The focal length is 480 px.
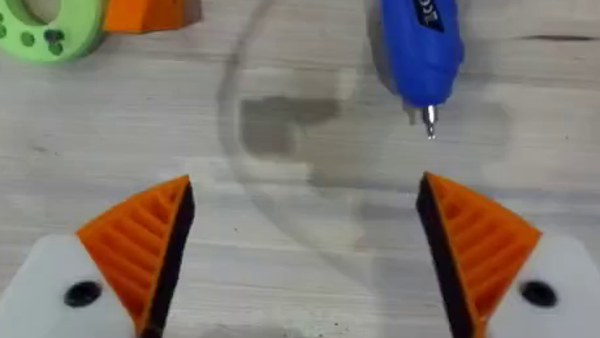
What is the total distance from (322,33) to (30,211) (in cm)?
27.1

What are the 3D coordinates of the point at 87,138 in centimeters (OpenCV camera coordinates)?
(-16.1, -2.3, 36.2)

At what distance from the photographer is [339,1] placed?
0.33 meters

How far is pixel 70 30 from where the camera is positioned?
316 mm

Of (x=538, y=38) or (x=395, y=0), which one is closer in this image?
(x=395, y=0)

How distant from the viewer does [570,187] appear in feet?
1.19

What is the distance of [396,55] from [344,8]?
0.06 m

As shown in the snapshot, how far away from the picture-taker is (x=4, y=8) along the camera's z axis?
313mm

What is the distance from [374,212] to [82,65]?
24.3 centimetres

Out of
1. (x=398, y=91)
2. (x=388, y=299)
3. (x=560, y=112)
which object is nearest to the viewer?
(x=398, y=91)

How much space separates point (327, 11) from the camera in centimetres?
32.7

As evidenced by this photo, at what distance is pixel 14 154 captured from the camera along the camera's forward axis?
36.8 centimetres

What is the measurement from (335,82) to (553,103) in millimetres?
157

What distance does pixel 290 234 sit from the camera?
382mm

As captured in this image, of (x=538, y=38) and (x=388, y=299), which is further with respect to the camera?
(x=388, y=299)

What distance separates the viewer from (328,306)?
40.2cm

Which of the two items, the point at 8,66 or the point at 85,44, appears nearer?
the point at 85,44

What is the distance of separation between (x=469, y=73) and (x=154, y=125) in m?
0.23

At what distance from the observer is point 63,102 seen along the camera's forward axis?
1.160 feet

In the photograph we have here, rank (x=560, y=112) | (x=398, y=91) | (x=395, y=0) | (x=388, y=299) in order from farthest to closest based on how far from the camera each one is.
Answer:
(x=388, y=299)
(x=560, y=112)
(x=398, y=91)
(x=395, y=0)

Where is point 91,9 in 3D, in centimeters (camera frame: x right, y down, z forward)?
(-13.6, -10.5, 31.2)

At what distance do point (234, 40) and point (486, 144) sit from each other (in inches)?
7.81

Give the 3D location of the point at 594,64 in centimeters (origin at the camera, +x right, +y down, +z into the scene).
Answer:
(20.5, -7.3, 33.2)
